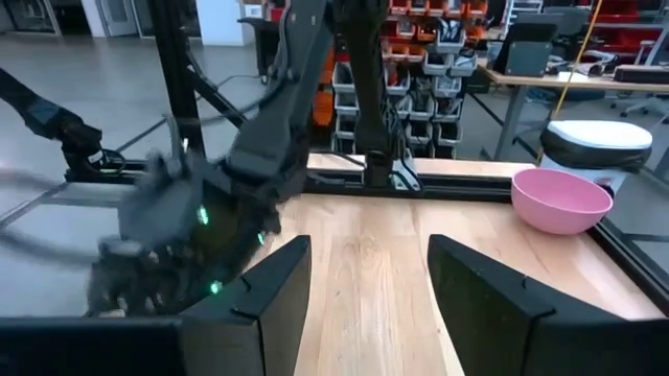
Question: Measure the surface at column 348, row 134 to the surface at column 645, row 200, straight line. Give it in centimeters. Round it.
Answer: 205 cm

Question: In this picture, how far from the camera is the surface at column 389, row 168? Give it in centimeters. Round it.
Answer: 65 cm

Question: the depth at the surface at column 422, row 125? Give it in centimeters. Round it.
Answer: 225 cm

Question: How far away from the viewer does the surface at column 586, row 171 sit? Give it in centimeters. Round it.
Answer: 165 cm

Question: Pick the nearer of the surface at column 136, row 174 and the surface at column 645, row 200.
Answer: The surface at column 136, row 174

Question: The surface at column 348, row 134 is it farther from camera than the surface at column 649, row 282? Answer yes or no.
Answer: Yes

